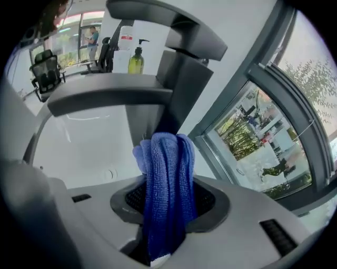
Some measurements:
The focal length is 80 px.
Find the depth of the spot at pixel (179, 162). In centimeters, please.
8.9 centimeters
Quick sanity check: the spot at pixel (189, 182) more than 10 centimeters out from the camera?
no
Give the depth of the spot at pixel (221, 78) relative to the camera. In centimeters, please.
26.6 centimeters
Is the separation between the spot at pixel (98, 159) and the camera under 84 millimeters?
no
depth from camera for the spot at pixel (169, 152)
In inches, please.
3.7 inches
